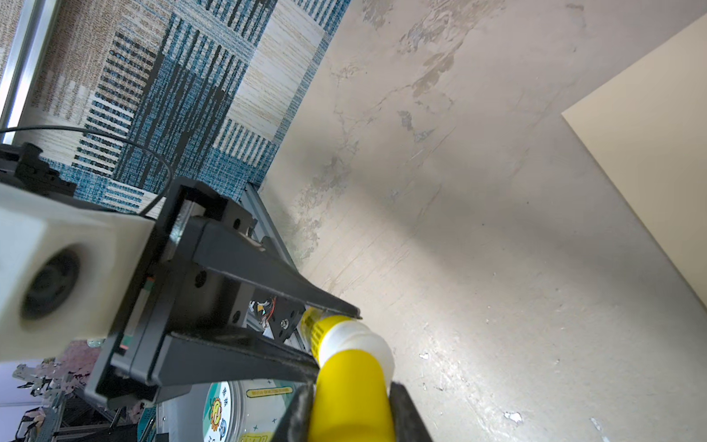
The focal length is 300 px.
(1) Work out how far point <693, 352> is from the camera's viewpoint.
Solution: I'd estimate 159mm.
(2) Which of point <663, 264> and point <384, 278> is at the greater distance from the camera?
Solution: Point <384, 278> is further away.
(3) Between point <384, 278> and point <693, 352>, how far is it?
Solution: They're about 227mm apart.
(4) Looking at this photo, what's the depth of point <24, 289>?
Solution: 63mm, roughly.
